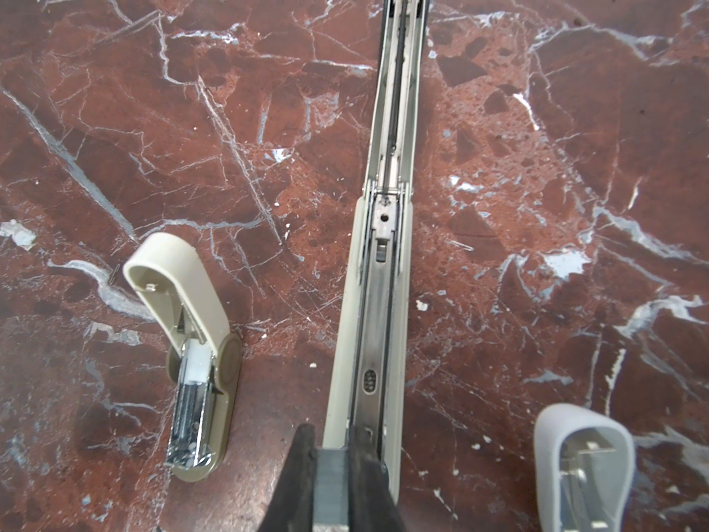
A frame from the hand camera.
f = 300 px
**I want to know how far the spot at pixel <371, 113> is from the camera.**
~19.7 cm.

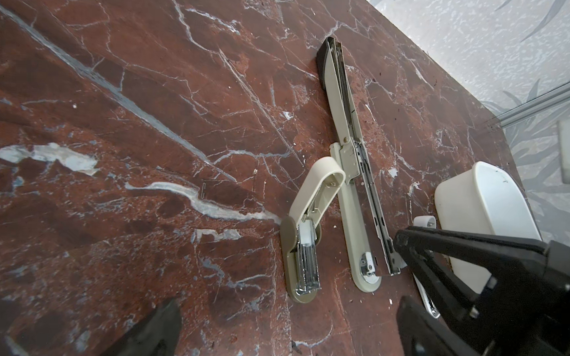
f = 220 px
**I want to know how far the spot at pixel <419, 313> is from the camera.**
~7.8 cm.

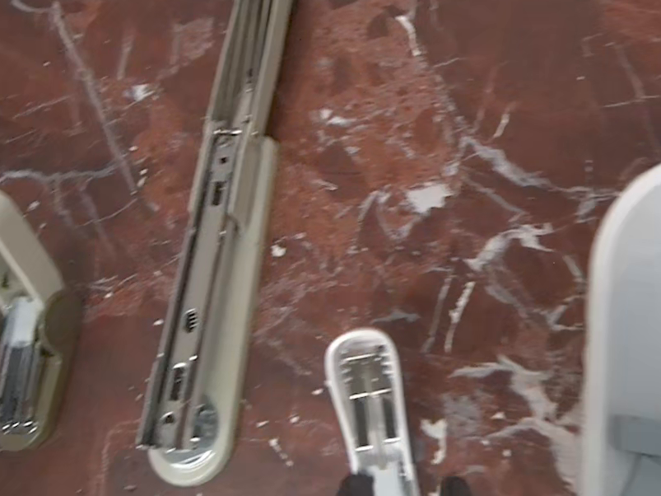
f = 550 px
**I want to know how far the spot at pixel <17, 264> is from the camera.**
~25.5 cm.

